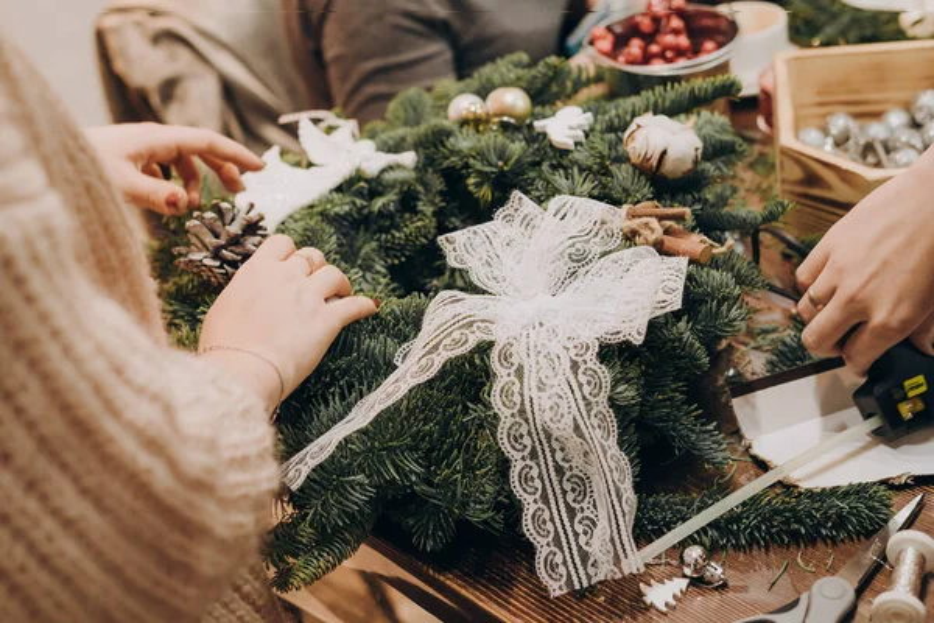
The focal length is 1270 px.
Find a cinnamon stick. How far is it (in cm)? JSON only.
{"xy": [659, 212], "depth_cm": 91.4}
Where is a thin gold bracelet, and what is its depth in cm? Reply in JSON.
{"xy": [260, 359], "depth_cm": 77.3}
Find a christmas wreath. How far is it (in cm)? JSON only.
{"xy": [453, 410], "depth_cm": 84.3}
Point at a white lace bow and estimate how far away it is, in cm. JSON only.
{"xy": [542, 371], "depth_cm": 81.6}
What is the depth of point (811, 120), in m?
1.216
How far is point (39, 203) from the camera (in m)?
0.585
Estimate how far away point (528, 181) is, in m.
0.995
